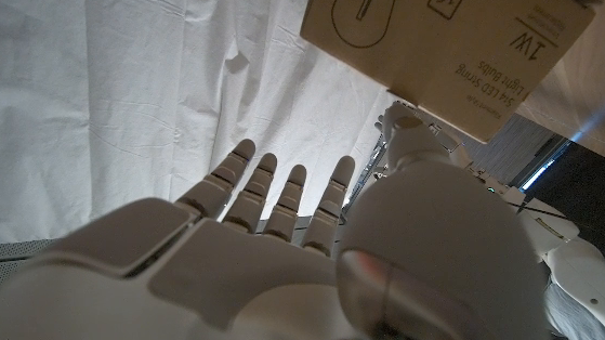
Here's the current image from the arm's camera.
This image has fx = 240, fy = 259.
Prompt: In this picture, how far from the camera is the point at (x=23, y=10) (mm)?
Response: 476mm

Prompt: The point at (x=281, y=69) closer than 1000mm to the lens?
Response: Yep

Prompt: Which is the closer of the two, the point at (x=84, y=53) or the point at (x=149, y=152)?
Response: The point at (x=84, y=53)

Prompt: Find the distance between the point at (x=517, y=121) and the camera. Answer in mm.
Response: 1539mm

